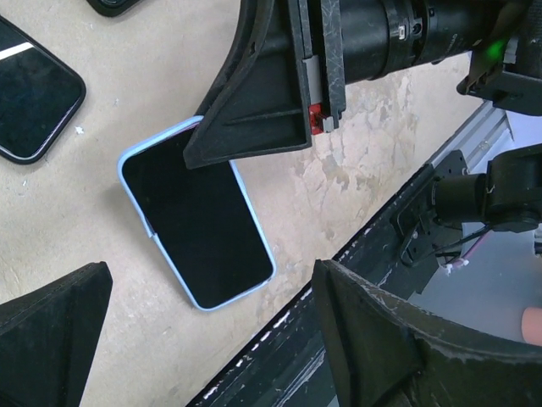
Q1. Checking alignment with the black phone case at (27,161): does the arm go left or right?
A1. Left

Q2. How much approach distance remains between the fingertips and the black phone case at (27,161)?
A2. ~0.099 m

